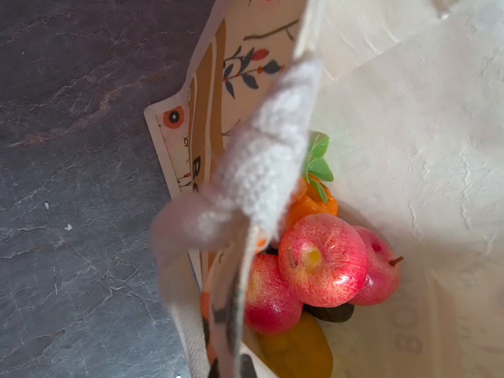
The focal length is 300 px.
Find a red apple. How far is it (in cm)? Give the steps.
Location: (320, 248)
Edges: (288, 285), (359, 235)
Apparent span = sqrt((359 - 288)^2 + (285 - 235)^2) = 87 px
Actual span: about 5.7 cm
Depth = focal length * actual span / apparent span = 300 * 5.7 / 87 = 19.7 cm
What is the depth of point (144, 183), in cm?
31.6
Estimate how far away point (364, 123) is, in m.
0.257
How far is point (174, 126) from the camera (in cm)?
32.6
